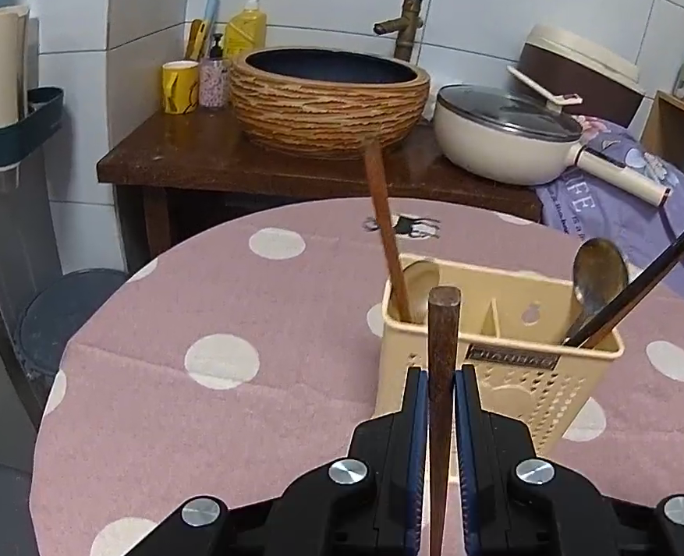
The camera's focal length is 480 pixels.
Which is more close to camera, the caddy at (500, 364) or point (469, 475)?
Point (469, 475).
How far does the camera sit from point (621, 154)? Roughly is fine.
75 cm.
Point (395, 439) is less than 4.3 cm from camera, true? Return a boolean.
False
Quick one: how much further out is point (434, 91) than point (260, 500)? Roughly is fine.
80 cm.
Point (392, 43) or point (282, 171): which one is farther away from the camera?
Point (392, 43).
